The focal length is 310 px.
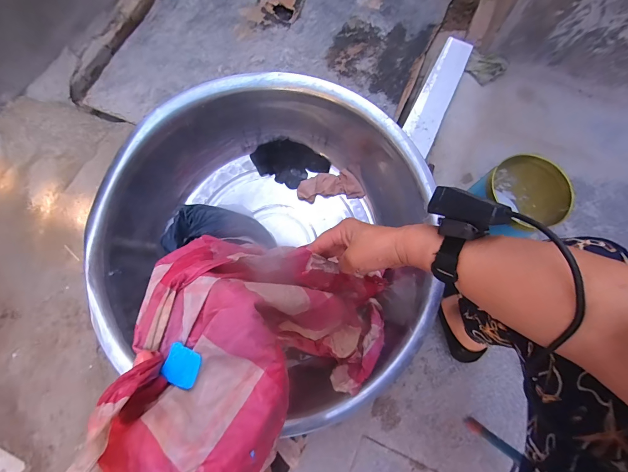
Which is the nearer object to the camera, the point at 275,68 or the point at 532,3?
the point at 532,3

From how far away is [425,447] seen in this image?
639mm

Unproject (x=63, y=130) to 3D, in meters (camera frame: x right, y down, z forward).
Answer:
(-0.667, -0.281, 0.813)

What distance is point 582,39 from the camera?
69.2 cm

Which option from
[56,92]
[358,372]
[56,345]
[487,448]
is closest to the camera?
[358,372]

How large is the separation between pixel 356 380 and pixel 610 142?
32.89 inches

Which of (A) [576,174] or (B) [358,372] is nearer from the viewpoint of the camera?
(B) [358,372]

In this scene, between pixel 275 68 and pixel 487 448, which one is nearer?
pixel 487 448

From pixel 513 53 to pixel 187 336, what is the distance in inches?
38.10

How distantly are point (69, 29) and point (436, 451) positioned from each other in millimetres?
1433

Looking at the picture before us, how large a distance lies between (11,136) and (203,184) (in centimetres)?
56.6

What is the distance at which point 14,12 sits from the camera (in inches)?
30.01

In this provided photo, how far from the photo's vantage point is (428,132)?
0.768 m

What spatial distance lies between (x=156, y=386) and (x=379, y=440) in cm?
58.1

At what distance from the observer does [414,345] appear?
1.759 feet

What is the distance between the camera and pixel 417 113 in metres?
0.782

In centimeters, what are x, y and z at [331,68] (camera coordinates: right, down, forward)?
(5.2, -49.7, 90.6)

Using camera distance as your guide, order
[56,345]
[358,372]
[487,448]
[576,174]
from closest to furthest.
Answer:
1. [358,372]
2. [487,448]
3. [56,345]
4. [576,174]

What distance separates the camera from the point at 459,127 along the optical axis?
2.600ft

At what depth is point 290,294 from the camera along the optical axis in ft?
0.946

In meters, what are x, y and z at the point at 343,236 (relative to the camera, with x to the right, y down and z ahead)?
(0.037, 0.000, 0.374)

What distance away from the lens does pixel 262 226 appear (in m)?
0.723

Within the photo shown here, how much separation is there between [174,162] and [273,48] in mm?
516
